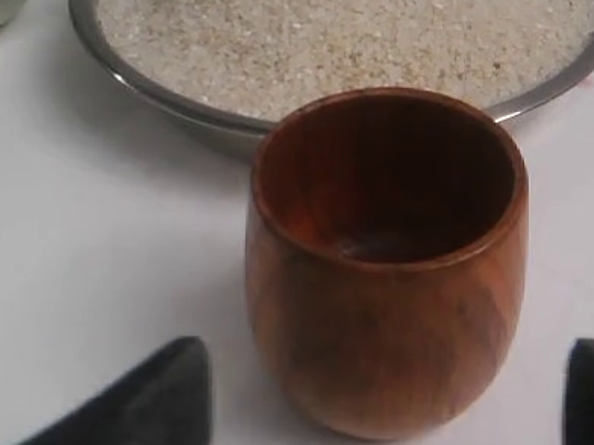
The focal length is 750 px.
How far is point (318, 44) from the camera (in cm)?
28.9
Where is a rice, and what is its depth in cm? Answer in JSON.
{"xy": [261, 2], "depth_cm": 30.2}
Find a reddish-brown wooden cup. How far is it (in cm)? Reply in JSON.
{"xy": [388, 215], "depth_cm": 23.0}
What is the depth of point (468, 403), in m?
0.195
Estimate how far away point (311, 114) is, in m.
0.196
